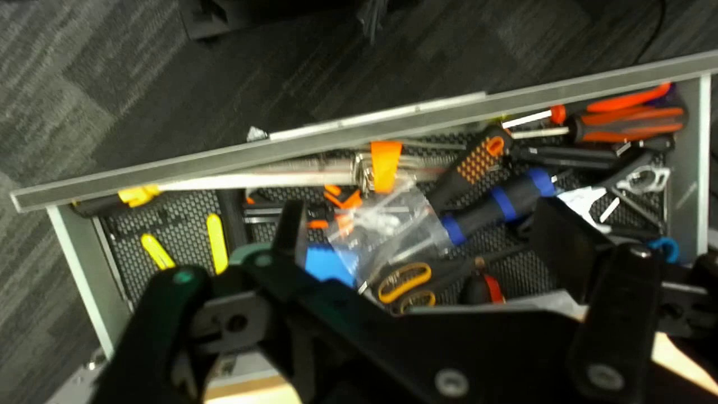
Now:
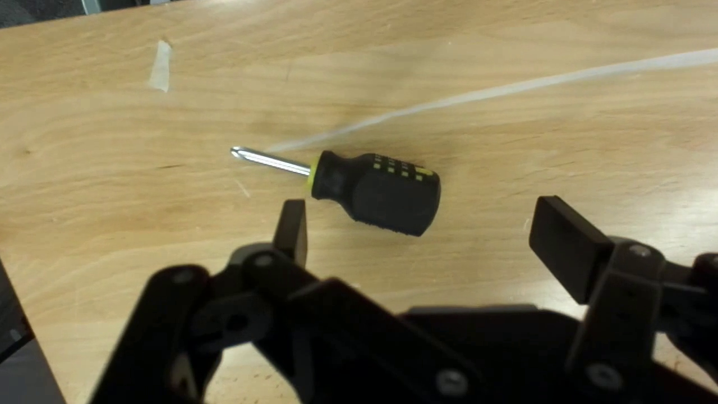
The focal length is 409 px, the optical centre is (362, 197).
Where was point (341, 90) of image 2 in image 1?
out of view
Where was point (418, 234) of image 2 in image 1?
out of view
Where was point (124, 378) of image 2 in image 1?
on the gripper
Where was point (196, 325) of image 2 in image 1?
on the gripper
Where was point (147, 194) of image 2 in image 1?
out of view
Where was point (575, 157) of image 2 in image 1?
out of view
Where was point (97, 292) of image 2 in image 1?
out of view
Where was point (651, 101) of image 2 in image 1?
out of view
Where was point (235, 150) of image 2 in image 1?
out of view
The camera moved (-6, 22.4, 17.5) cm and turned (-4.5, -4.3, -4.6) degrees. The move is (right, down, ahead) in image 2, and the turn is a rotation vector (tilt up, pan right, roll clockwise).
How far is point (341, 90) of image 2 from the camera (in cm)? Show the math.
Same point in image 1: out of view, so can't triangulate
Depth by eye ≈ 19.4 cm
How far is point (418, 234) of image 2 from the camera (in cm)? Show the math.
Same point in image 1: out of view, so can't triangulate
Depth by eye ≈ 19.0 cm
